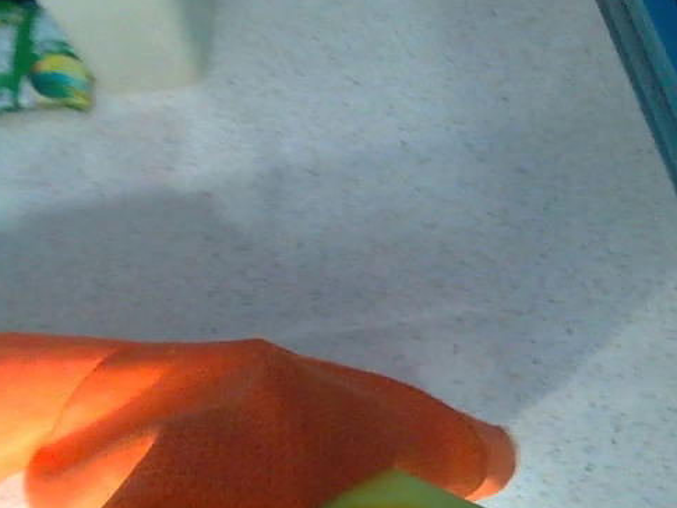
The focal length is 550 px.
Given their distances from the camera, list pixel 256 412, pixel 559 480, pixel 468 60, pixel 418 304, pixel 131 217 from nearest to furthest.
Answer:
1. pixel 256 412
2. pixel 559 480
3. pixel 418 304
4. pixel 131 217
5. pixel 468 60

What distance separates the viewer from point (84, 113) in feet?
1.75

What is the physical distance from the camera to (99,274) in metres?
0.46

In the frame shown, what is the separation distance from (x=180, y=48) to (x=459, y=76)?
0.26 meters

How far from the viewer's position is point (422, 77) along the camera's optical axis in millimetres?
529

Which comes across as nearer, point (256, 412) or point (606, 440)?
point (256, 412)

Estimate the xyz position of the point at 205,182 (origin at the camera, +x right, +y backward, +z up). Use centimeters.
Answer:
(-12.1, -49.4, 6.6)

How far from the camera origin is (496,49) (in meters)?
0.54

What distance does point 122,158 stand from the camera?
510 millimetres

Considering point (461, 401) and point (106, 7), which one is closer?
point (461, 401)

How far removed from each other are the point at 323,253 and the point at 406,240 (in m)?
0.07

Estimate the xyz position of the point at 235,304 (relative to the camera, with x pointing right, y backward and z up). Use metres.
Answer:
(-0.085, -0.445, -0.042)

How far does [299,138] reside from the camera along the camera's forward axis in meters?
0.51

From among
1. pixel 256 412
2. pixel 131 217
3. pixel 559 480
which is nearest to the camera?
pixel 256 412

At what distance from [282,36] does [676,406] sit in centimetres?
47.2

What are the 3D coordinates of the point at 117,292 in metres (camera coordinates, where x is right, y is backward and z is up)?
(-0.189, -0.455, -0.033)

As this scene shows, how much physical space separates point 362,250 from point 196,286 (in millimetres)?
143

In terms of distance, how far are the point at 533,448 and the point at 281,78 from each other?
0.39 meters

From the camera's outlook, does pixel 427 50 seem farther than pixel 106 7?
Yes

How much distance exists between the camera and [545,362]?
416 mm

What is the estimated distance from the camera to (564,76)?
1.710 ft

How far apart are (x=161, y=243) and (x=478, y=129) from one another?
0.984ft

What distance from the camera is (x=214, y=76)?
0.54 m
